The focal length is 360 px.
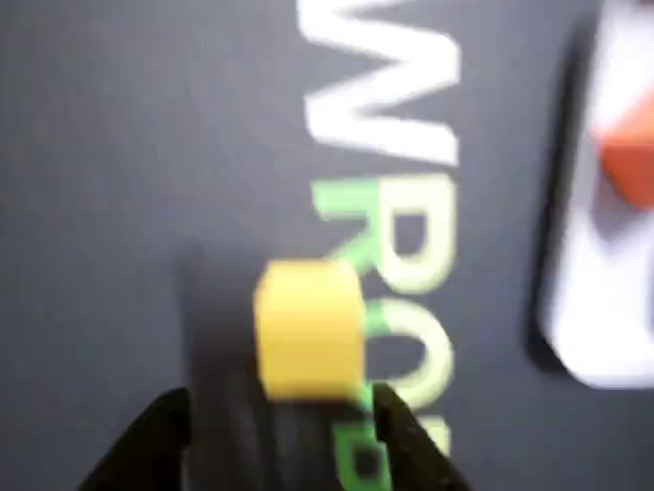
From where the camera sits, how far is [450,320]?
4.47 inches

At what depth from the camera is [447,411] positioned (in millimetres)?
121

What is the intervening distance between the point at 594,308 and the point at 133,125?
0.144 metres

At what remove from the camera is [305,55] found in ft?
0.310

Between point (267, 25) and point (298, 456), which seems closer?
point (267, 25)

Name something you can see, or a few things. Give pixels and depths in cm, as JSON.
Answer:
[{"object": "orange block", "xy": [631, 166], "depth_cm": 9.0}]

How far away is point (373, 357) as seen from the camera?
0.117 m

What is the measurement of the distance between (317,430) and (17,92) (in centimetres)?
13.4

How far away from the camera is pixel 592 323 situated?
4.41 inches

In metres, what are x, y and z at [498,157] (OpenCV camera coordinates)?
(0.047, -0.024, 0.101)

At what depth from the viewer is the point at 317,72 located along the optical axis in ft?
0.313

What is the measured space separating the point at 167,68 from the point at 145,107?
1.2 cm

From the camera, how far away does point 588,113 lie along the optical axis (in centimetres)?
9.2

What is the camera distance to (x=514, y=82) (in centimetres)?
9.7

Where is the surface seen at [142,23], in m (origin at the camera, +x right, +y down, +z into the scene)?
(-0.047, -0.056, 0.091)

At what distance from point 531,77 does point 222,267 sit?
10.0cm
